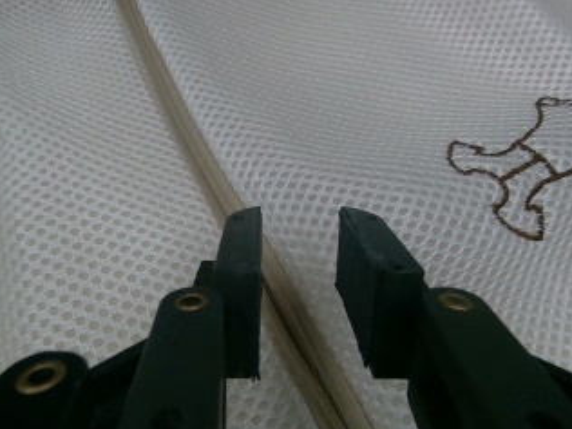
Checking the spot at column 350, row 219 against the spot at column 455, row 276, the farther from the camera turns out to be the spot at column 455, row 276.
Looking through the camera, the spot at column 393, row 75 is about 7 inches away.
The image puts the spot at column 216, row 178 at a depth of 6 inches.
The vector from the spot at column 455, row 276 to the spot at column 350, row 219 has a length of 2 inches.
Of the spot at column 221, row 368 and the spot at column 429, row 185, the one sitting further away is the spot at column 429, row 185.
